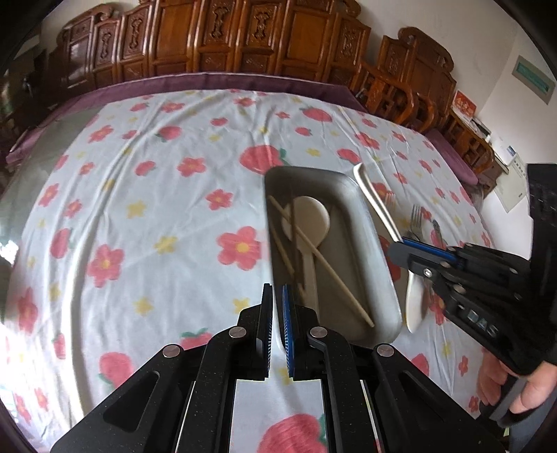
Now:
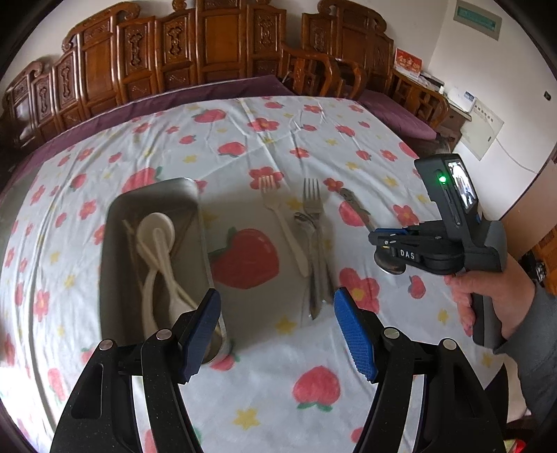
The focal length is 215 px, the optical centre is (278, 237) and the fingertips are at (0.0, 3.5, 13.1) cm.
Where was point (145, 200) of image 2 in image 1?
[294, 180]
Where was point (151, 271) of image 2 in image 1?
[306, 257]
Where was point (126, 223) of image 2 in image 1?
[273, 199]
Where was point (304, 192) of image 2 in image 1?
[412, 216]
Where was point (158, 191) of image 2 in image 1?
[309, 177]
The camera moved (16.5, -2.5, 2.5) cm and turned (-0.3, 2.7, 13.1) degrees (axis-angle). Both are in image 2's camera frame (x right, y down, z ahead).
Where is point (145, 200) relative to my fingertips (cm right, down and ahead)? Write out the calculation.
Match in image 1: (294, 180)
Lens distortion: too large to triangulate
Estimated depth ≈ 23.5 cm
Right of the camera ≈ -17.1 cm
Down from the camera ≈ -4.8 cm
From the fingertips = (right, down, depth) − fingertips = (-17.1, -4.8, 23.5) − (0.0, 3.5, 13.1) = (-17.1, -8.3, 10.4) cm
If I closed now, would that point be between the fingertips? no
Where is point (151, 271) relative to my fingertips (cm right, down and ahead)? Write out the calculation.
Match in image 1: (306, 257)
Lens distortion: too large to triangulate
Estimated depth ≈ 20.6 cm
Right of the camera ≈ -14.0 cm
Down from the camera ≈ 3.8 cm
From the fingertips = (right, down, depth) − fingertips = (-14.0, 3.8, 20.6) − (0.0, 3.5, 13.1) = (-14.0, 0.3, 7.5) cm
If I closed now, would that point be between the fingertips? no
